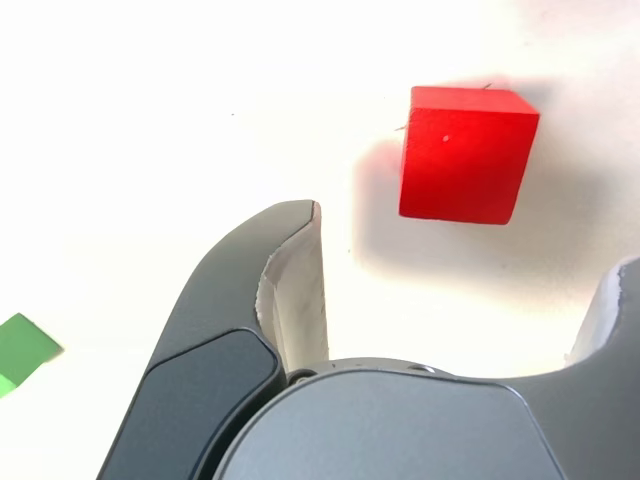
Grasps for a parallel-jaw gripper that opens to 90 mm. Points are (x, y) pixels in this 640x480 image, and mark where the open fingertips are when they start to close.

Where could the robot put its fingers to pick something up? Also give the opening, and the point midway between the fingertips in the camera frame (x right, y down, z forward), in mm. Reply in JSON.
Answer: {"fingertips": [[378, 139], [534, 149]], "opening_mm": 62, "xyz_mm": [56, -39, 159]}

